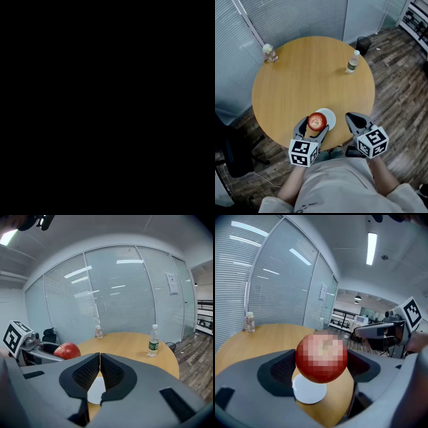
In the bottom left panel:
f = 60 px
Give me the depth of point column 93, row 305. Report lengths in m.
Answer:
1.008 m.
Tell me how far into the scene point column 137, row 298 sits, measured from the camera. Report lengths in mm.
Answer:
982 mm.
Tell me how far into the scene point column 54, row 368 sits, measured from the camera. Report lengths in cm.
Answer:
4.2 cm.
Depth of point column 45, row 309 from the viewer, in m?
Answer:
1.007 m.
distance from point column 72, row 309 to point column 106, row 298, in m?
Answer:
0.636 m.
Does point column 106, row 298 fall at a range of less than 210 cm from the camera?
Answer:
Yep.
